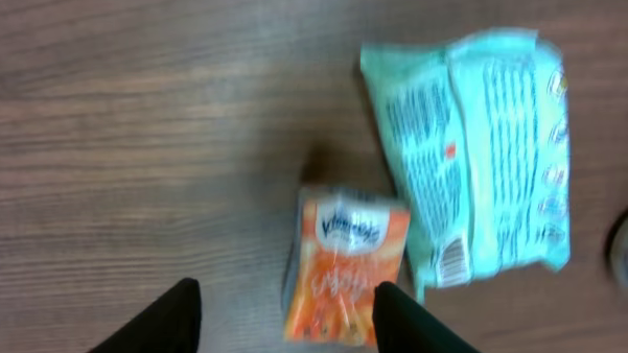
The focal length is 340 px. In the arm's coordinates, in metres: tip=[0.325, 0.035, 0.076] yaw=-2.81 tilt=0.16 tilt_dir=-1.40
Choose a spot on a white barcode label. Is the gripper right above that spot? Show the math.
White barcode label: at (452, 263)
Going straight down, the gripper lands at: (287, 197)
Error right in the picture ≈ 0.080 m
Error up in the picture ≈ -0.026 m
Picture right, in the arm's axes = (cos(yaw), sin(yaw)) = (cos(-2.81), sin(-2.81)) = (-0.946, -0.326)
Picture up, in the arm's axes = (-sin(yaw), cos(yaw)) = (0.326, -0.946)
Move = error right × picture right + error up × picture up = 0.080 × (-0.946, -0.326) + (-0.026) × (0.326, -0.946) = (-0.084, -0.001) m
Target = tip + move = (0.325, 0.035) + (-0.084, -0.001) = (0.241, 0.034) m
Length of the move = √((-0.084)² + (-0.001)²) = 0.084 m
Lined up (within 0.02 m)? 0.084 ≥ 0.02, so no
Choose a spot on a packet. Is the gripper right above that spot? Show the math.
Packet: at (352, 222)
Going straight down, the gripper lands at: (287, 197)
Error right in the picture ≈ 0.027 m
Error up in the picture ≈ 0.001 m
Picture right, in the arm's axes = (cos(yaw), sin(yaw)) = (cos(-2.81), sin(-2.81)) = (-0.946, -0.326)
Picture up, in the arm's axes = (-sin(yaw), cos(yaw)) = (0.326, -0.946)
Move = error right × picture right + error up × picture up = 0.027 × (-0.946, -0.326) + 0.001 × (0.326, -0.946) = (-0.025, -0.010) m
Target = tip + move = (0.325, 0.035) + (-0.025, -0.010) = (0.300, 0.025) m
Length of the move = √((-0.025)² + (-0.010)²) = 0.027 m
Lined up (within 0.02 m)? 0.027 ≥ 0.02, so no
